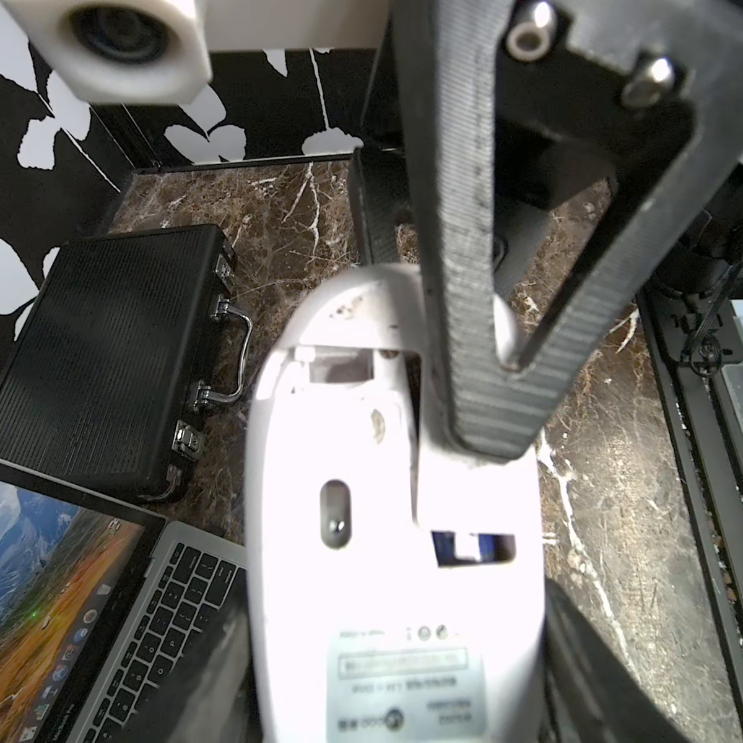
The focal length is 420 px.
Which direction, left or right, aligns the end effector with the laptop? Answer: Left.
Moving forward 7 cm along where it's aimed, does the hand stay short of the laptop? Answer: Yes.
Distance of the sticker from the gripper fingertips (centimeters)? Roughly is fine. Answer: 2 cm.
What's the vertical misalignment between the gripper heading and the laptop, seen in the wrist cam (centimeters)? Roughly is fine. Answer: Down: 20 cm.
